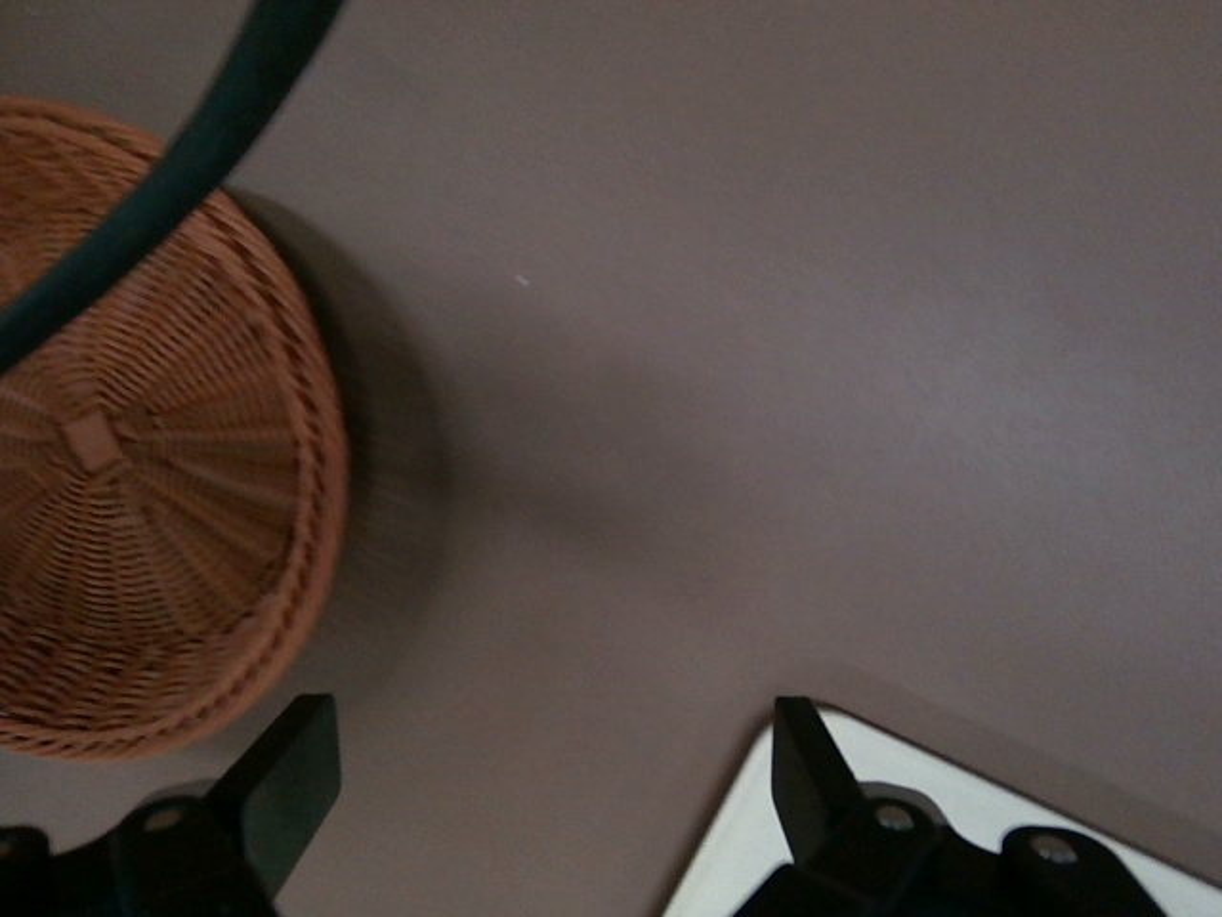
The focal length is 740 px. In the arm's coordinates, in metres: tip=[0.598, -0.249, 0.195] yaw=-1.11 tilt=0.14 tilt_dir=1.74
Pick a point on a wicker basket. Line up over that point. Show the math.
Wicker basket: at (176, 447)
Spot straight below the gripper: (641, 528)
Error right in the picture ≈ -0.220 m
Error up in the picture ≈ 0.040 m
Picture right, in the arm's axes = (cos(yaw), sin(yaw)) = (cos(-1.11), sin(-1.11)) = (0.445, -0.896)
Picture up, in the arm's axes = (-sin(yaw), cos(yaw)) = (0.896, 0.445)
Move = error right × picture right + error up × picture up = -0.220 × (0.445, -0.896) + 0.040 × (0.896, 0.445) = (-0.062, 0.215) m
Target = tip + move = (0.598, -0.249) + (-0.062, 0.215) = (0.536, -0.034) m
Distance to move = √((-0.062)² + 0.215²) = 0.224 m
Lined up to begin with (within 0.02 m)? 0.224 ≥ 0.02, so no
